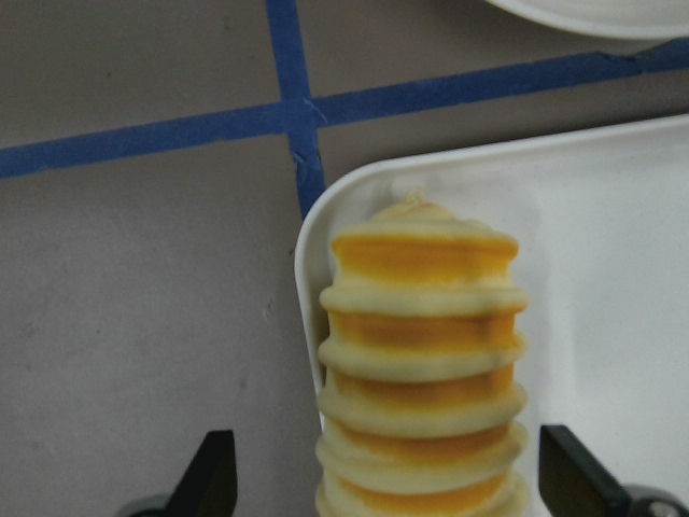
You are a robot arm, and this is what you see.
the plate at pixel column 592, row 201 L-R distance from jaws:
Right: 7 centimetres.
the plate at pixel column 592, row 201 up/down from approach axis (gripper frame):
Up: 8 centimetres.
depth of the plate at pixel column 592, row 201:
17 centimetres.
